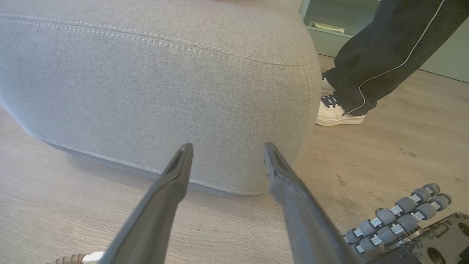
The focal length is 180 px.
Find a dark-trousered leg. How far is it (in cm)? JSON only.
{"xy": [377, 55], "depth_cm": 53.3}
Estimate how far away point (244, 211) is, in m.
0.41
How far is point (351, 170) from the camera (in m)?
0.55
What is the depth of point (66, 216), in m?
0.34
